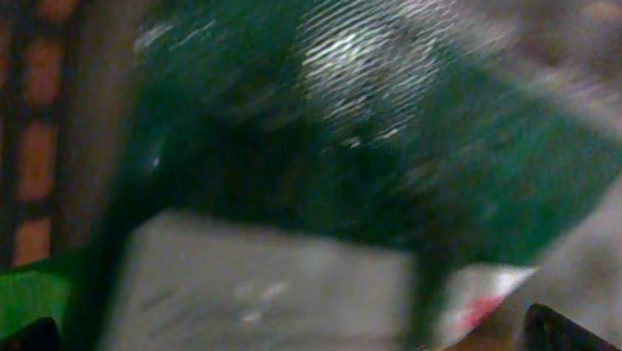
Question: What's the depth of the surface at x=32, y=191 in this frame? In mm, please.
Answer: ~148 mm.

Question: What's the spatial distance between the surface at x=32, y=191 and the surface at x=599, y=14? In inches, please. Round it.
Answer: ~8 in.

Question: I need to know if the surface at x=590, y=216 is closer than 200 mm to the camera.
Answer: Yes.

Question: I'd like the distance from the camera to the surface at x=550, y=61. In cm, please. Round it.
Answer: ~15 cm.

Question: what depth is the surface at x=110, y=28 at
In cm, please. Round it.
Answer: ~16 cm.

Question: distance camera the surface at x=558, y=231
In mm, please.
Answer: ~152 mm.

